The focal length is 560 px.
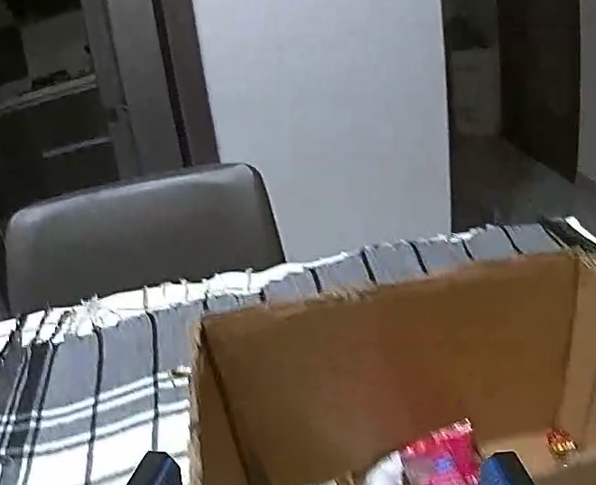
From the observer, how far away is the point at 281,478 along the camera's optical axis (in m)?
0.339

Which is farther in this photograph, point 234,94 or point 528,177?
point 528,177

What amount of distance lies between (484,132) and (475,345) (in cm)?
344.6

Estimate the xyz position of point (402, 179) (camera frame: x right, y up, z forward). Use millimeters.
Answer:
(277, 173, 1473)

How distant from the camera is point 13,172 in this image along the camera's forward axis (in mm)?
3179

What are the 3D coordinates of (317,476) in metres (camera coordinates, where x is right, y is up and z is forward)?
(0.012, -0.153, 0.343)

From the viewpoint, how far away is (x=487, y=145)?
3.346 meters

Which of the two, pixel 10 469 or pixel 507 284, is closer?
pixel 507 284

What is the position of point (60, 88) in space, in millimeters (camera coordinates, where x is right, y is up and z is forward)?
(-1419, 951, 3040)

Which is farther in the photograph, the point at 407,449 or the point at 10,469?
the point at 10,469

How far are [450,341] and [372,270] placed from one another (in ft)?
1.011

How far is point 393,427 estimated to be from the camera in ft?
1.102

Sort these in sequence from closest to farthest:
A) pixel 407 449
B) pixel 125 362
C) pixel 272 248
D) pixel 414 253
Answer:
pixel 407 449 → pixel 125 362 → pixel 414 253 → pixel 272 248

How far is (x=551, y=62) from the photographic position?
2.692 meters

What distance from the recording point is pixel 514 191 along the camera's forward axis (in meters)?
2.639

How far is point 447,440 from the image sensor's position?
313mm

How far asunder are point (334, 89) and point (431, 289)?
1126 millimetres

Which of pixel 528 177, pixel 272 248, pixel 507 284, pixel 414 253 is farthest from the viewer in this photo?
pixel 528 177

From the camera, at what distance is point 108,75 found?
1.504m

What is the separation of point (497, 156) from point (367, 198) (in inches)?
77.71

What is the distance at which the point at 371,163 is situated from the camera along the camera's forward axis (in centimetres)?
144.4

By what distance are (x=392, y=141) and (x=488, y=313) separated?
116.3 centimetres

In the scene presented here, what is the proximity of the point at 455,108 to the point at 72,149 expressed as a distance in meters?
2.390
